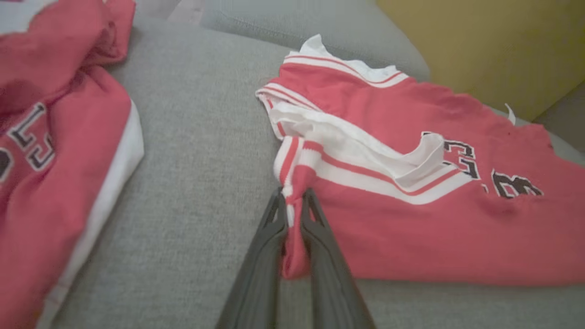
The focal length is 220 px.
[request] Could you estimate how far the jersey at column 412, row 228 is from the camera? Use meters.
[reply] It's 0.137 meters away.
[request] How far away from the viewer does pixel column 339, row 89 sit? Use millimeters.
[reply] Close to 217 millimeters.
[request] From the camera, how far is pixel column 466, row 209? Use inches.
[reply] About 6.2 inches.
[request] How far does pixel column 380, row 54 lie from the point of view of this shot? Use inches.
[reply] 19.3 inches.
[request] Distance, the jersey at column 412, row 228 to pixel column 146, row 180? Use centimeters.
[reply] My estimate is 15.6 centimeters.
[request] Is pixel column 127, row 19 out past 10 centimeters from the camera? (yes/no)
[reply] yes
